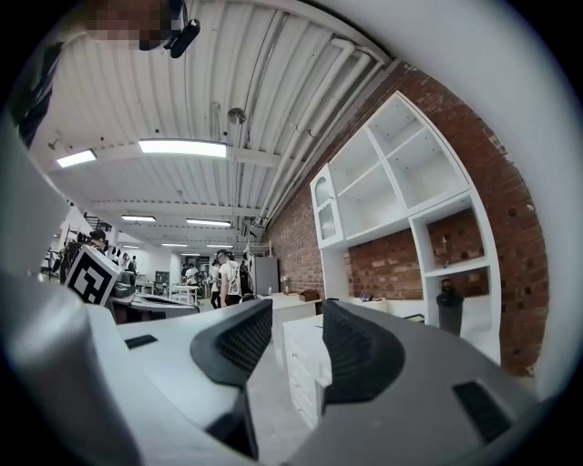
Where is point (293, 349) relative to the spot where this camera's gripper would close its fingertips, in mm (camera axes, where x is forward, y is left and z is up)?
(476, -7, -549)

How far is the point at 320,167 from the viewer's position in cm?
169.6

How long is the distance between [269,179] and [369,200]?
2109 mm

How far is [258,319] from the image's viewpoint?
8.3 centimetres

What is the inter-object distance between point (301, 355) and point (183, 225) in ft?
16.30

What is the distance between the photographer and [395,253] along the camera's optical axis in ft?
2.57

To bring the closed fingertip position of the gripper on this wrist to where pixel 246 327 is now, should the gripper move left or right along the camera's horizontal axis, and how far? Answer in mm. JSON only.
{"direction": "left", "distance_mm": 21}

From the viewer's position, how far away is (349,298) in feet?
3.40

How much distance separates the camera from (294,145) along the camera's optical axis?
1.49 meters

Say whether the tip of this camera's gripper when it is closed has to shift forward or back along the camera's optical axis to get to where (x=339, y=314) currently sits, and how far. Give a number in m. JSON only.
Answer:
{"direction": "back", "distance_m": 0.028}

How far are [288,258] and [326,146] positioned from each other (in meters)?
1.97

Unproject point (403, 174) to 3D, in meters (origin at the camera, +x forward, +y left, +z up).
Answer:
(0.605, -0.601, 0.325)

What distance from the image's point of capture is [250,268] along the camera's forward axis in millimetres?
2971

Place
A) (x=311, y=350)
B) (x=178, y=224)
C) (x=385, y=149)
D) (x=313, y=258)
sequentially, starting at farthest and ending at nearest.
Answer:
(x=178, y=224) → (x=313, y=258) → (x=385, y=149) → (x=311, y=350)

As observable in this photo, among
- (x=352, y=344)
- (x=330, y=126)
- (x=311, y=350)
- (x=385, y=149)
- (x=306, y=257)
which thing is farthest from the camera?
(x=306, y=257)

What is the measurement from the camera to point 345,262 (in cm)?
121.8

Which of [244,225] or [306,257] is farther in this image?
[244,225]

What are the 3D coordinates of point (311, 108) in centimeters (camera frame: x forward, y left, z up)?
(105.2, -16.7, 120.2)

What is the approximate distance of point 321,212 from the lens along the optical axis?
109.3cm

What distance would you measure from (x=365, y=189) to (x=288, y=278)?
6.958 ft

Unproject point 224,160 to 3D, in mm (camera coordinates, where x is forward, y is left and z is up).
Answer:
(2009, 1161, 1221)

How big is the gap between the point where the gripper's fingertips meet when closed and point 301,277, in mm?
2013

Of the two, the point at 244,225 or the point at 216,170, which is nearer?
the point at 216,170

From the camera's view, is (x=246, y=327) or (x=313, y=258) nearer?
(x=246, y=327)

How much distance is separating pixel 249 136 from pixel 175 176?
1768 mm

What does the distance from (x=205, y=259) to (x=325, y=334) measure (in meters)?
5.14

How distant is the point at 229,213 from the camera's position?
11.098 feet
